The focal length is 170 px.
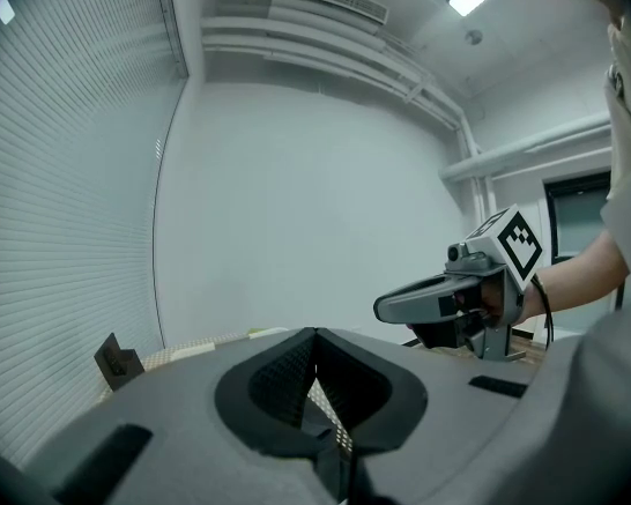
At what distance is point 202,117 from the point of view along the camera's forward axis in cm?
103.3

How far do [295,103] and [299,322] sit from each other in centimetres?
188.4

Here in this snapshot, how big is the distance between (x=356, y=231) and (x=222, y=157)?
1215 millimetres

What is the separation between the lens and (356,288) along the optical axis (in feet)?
4.737

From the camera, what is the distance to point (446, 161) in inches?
72.32

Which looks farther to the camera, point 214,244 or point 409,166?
point 409,166

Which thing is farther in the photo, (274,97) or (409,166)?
(409,166)

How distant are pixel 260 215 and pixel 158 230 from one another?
668 mm

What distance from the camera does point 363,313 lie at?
147.2 centimetres

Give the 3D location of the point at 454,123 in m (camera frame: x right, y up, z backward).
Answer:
(1.752, 1.597, -1.507)

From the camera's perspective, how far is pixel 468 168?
145.9 cm

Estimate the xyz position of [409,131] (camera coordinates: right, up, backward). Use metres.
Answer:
(1.116, 1.420, -1.643)

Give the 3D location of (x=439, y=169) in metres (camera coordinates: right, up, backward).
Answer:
(1.567, 1.032, -1.786)

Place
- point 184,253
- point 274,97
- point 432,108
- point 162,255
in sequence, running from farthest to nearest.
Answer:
point 432,108 > point 274,97 > point 184,253 > point 162,255

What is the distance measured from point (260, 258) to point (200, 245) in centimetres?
43.6

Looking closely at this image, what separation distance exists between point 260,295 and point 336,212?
0.873m

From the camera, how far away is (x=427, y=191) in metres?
1.701

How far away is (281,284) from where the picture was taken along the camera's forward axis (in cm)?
126.3

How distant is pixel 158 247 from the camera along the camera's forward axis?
31.91 inches

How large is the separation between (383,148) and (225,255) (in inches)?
68.16

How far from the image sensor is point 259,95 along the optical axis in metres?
1.158

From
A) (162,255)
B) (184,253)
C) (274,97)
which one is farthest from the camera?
(274,97)
